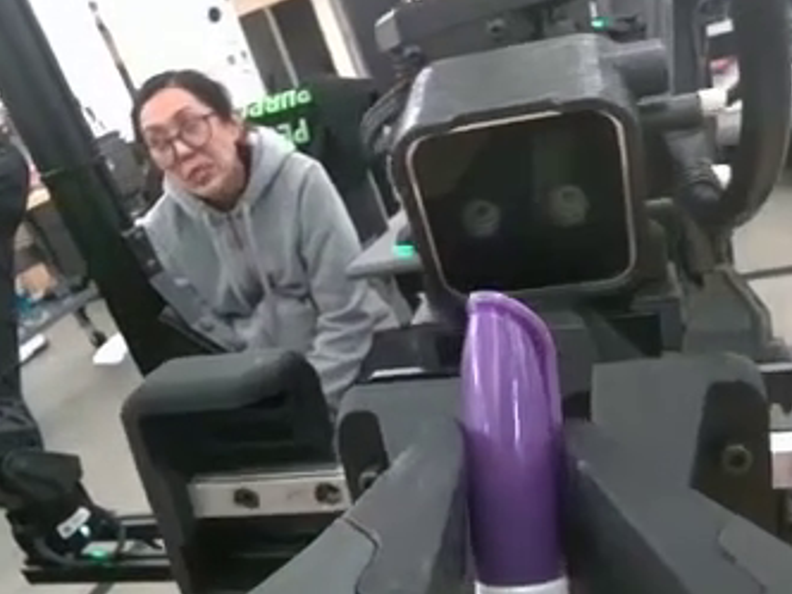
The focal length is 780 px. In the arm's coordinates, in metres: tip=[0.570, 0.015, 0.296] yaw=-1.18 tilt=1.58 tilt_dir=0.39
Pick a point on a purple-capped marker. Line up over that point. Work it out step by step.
Purple-capped marker: pixel (514, 423)
Going straight down, the gripper lands at: (508, 444)
Offset right in the image ≈ 0.002 m
Offset up in the image ≈ -0.009 m (as if seen from straight overhead; perspective puts the point's pixel above the landing spot)
Image right, in the arm's axes = (cos(yaw), sin(yaw)) = (cos(-1.18), sin(-1.18)) = (0.381, -0.925)
Image up, in the arm's axes = (-sin(yaw), cos(yaw)) = (0.925, 0.381)
Move = offset right × image right + offset up × image up = 0.002 × (0.381, -0.925) + (-0.009) × (0.925, 0.381) = (-0.008, -0.005) m
Goal = tip + move = (0.570, 0.015) + (-0.008, -0.005) = (0.562, 0.010) m
Length of the move = √((-0.008)² + (-0.005)²) = 0.009 m
Lined up before moving (within 0.02 m)? 0.009 < 0.02, so yes
